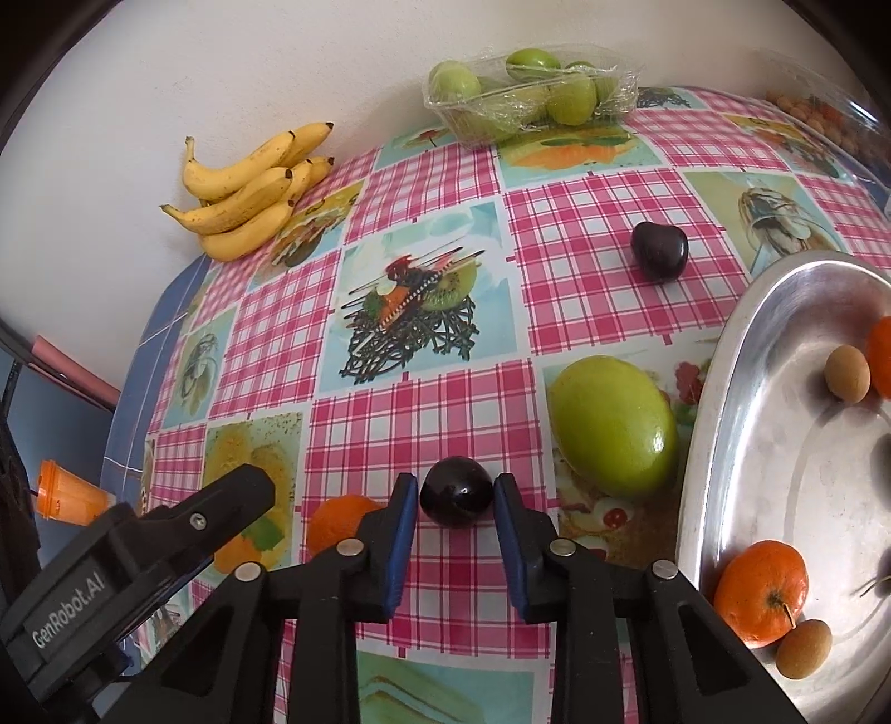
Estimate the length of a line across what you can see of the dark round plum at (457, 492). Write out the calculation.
True size ≈ 2.6 cm
Endpoints: (445, 526), (470, 459)
Size in pixels = √((470 - 445)² + (526 - 459)²) = 72 px
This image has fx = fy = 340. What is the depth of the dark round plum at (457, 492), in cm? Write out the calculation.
Distance = focal length × true size / size in pixels = 340 × 2.6 / 72 = 12.3 cm
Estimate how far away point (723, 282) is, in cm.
12.2
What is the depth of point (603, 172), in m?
0.17
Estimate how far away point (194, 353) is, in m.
0.28
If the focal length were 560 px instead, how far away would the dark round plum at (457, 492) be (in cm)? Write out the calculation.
Distance = focal length × true size / size in pixels = 560 × 2.6 / 72 = 20.2 cm
